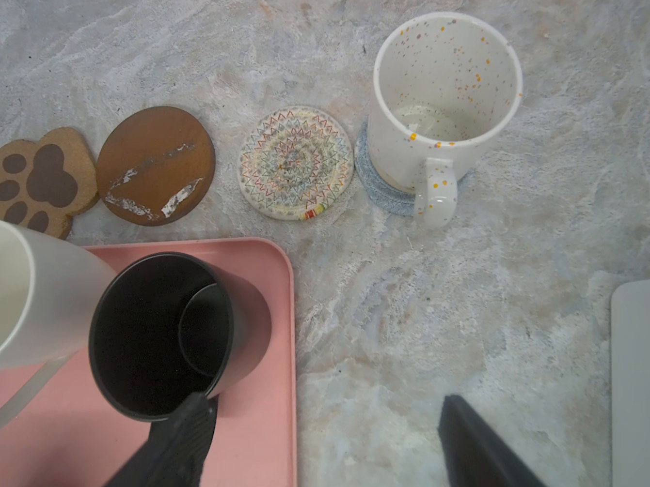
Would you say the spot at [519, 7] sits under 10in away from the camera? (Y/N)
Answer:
N
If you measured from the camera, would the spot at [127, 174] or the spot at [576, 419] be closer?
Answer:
the spot at [576, 419]
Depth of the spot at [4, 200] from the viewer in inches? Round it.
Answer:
approx. 12in
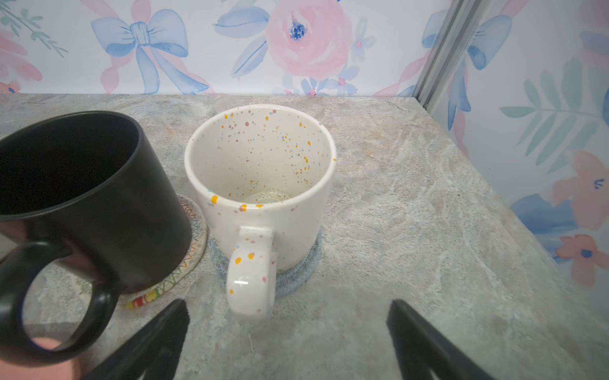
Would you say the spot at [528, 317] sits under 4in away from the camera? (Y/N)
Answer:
N
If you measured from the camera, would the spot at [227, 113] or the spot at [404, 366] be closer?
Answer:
the spot at [404, 366]
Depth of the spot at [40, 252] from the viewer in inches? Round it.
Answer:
approx. 4in
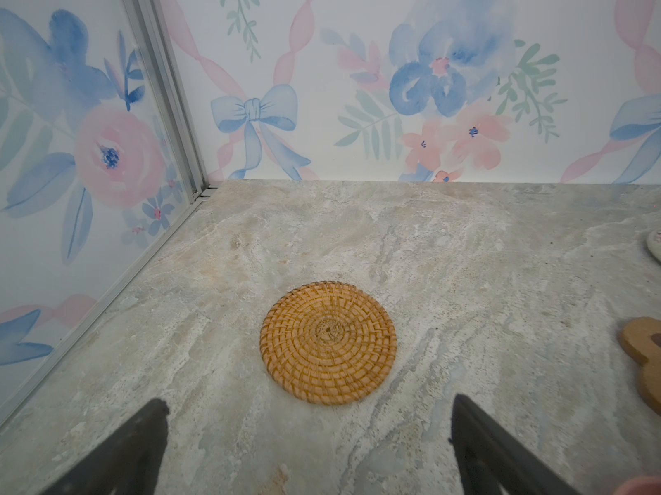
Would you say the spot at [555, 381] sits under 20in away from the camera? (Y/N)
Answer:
Y
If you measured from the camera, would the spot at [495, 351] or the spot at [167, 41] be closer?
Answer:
the spot at [495, 351]
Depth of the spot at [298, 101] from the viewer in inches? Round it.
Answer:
approx. 16in
